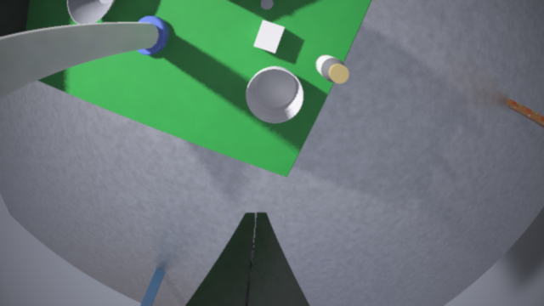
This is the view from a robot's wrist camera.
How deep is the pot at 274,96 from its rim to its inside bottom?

72 millimetres

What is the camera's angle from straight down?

28°

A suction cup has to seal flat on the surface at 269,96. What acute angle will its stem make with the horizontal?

90°

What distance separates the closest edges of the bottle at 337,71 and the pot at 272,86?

42 millimetres

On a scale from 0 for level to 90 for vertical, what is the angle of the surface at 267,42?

0°

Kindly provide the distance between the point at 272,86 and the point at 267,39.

103 millimetres

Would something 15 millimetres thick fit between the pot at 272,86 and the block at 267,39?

yes

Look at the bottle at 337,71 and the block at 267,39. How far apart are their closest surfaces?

83 millimetres

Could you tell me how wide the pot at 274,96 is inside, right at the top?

101 millimetres

